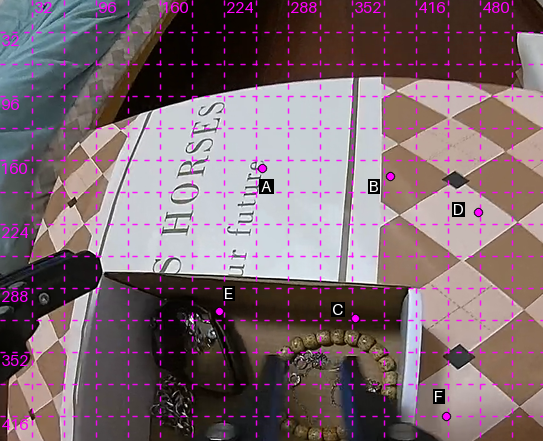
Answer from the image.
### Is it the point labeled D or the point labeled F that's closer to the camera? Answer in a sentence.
It's the point labeled F.

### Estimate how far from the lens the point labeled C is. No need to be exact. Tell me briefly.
19cm, roughly.

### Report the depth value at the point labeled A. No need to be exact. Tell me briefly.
Depth: 27cm.

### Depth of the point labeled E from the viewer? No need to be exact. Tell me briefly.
Looks like 22cm.

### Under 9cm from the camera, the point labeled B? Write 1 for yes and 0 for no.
0

